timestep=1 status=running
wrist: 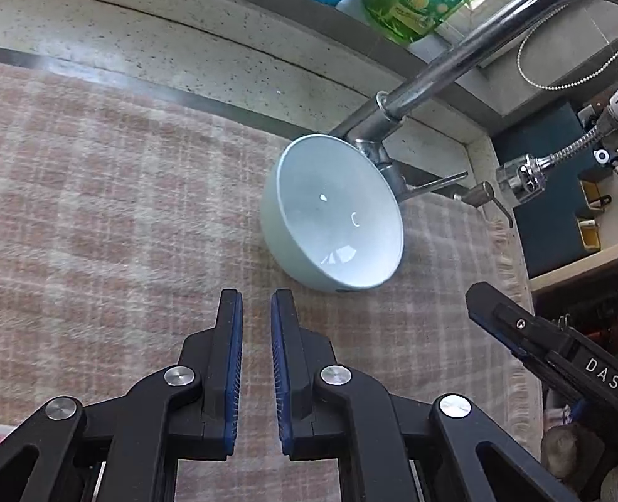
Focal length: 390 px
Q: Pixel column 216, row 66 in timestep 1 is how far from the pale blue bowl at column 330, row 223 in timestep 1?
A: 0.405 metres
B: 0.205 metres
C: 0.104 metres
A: B
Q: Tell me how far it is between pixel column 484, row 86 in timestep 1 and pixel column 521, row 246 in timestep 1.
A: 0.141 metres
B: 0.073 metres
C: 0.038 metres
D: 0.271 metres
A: D
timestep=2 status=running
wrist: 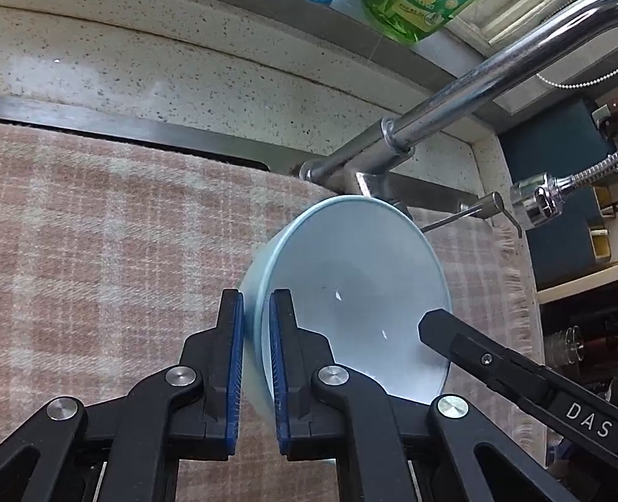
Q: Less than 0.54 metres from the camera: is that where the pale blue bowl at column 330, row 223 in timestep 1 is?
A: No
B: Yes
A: B
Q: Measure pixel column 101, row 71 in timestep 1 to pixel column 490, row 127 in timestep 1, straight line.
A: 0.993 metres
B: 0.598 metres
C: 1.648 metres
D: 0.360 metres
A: B
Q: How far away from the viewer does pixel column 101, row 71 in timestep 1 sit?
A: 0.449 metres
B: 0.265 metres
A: B
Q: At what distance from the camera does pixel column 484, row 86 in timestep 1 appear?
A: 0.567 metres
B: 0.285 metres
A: A
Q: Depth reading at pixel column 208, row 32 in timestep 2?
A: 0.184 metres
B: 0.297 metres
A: B
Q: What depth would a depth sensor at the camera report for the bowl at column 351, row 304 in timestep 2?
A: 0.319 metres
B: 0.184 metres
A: B
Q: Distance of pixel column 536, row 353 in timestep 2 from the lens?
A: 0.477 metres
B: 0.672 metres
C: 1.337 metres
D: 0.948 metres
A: A
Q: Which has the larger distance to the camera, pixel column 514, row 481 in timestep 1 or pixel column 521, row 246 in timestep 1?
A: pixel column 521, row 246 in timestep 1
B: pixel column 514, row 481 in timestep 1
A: A
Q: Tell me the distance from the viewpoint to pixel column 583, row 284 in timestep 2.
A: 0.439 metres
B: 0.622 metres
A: A
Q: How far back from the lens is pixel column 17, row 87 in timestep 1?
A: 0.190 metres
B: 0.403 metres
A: A
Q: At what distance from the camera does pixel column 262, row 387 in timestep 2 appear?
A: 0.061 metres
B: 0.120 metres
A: B
